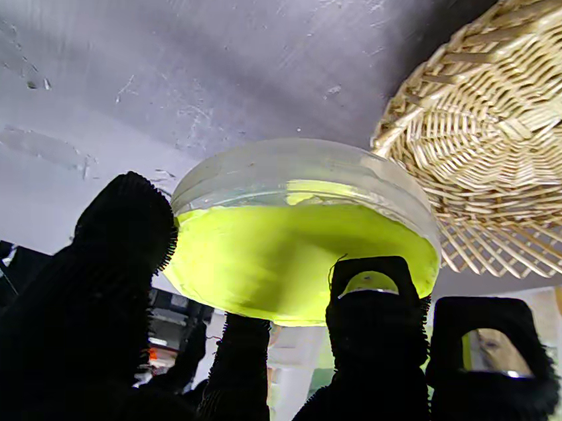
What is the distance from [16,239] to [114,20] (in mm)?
741

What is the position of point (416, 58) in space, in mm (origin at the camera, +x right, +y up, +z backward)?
(85, 95, -223)

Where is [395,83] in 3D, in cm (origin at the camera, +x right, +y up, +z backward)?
(7.8, 8.6, -24.3)

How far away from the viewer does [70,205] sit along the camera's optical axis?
0.568 meters

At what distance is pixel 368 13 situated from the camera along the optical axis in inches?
8.05

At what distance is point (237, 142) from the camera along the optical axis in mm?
343

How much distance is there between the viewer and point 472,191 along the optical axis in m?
0.285

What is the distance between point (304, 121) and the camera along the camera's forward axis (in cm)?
29.7

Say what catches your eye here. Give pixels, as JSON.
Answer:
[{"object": "lime-yellow culture dish", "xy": [300, 251]}]

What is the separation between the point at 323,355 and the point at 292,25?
71.6 cm

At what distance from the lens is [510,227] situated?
279mm

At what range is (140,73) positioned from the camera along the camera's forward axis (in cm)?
29.2

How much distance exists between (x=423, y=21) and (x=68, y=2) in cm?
22.4

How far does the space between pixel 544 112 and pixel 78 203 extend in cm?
57.6

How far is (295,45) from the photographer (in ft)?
0.771

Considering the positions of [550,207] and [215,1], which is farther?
[550,207]

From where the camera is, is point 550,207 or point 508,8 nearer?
point 508,8

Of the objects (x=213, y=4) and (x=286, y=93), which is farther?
(x=286, y=93)
